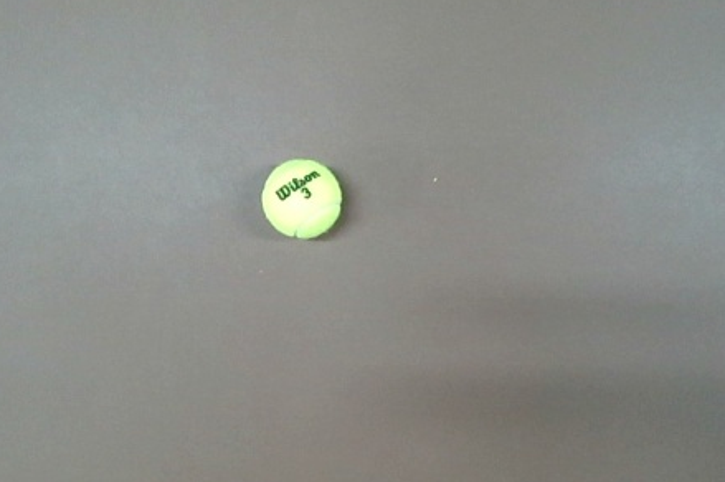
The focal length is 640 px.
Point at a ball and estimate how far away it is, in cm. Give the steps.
Location: (301, 192)
Edges: (261, 198), (341, 198)
Size in pixels = 341 - 261 = 80 px
Real size: about 6.8 cm
Distance = focal length * real size / size in pixels = 640 * 6.8 / 80 = 54.4 cm
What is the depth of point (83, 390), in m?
0.618
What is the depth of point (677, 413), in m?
0.628
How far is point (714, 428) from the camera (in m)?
0.630
